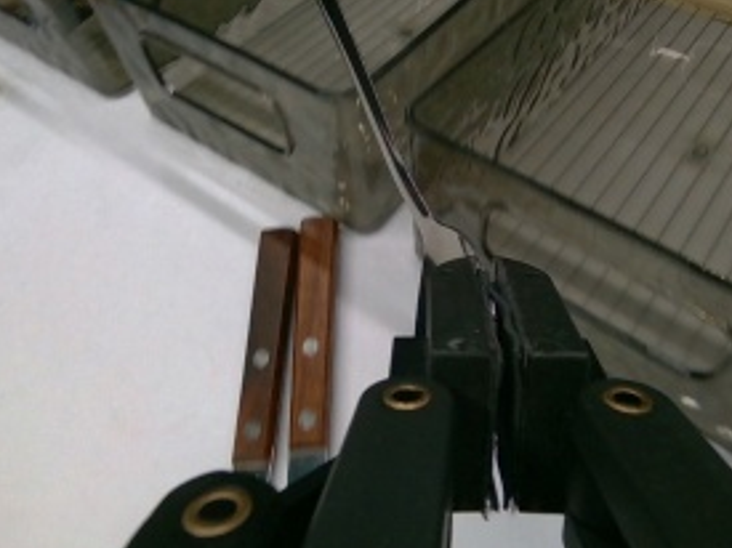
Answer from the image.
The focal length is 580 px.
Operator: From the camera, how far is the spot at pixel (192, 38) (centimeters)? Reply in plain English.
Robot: The camera is separated from the spot at pixel (192, 38) by 22.2 cm.
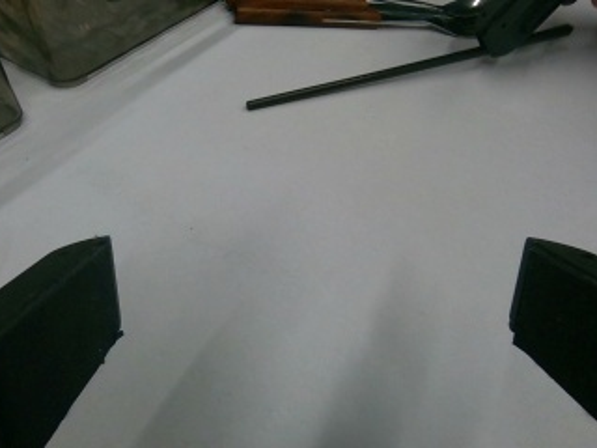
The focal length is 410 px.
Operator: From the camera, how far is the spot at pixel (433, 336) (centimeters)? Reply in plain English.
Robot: The camera is separated from the spot at pixel (433, 336) by 14.2 cm.
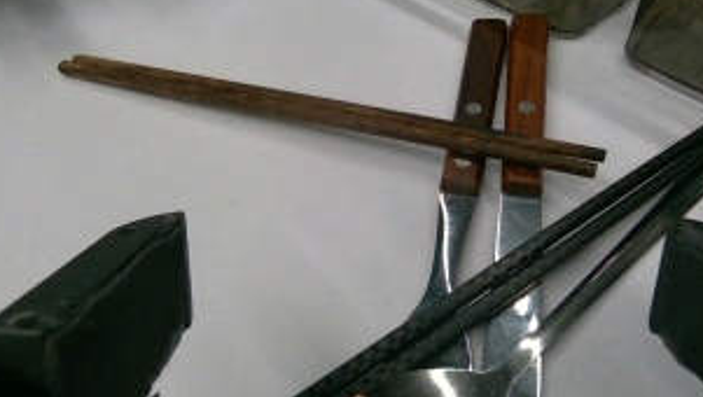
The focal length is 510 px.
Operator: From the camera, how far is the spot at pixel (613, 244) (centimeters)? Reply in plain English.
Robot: The camera is separated from the spot at pixel (613, 244) by 15.3 cm.
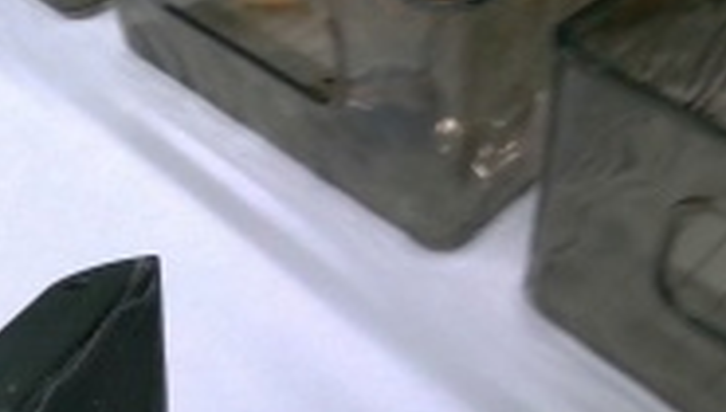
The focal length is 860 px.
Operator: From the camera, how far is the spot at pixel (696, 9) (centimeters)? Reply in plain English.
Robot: The camera is separated from the spot at pixel (696, 9) by 20.0 cm.
